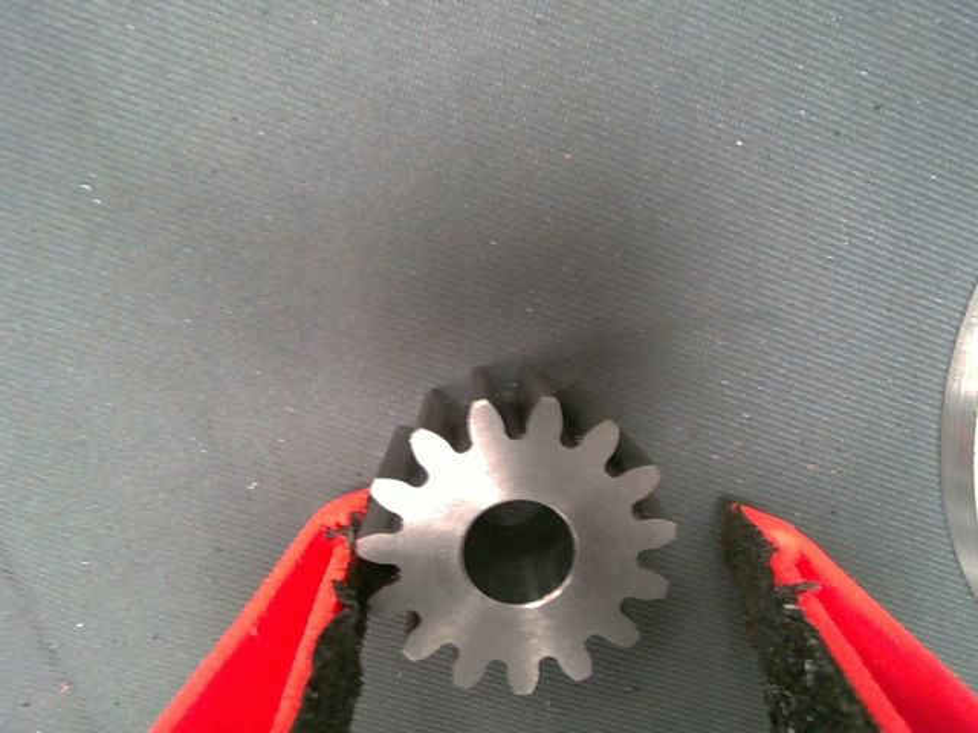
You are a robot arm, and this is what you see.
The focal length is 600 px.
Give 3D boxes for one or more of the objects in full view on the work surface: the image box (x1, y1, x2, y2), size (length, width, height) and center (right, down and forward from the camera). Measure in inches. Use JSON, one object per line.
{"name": "metal gear", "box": [356, 373, 675, 695], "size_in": [1.5, 1.5, 1.0], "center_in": [0.1, 0.8, 3.4]}

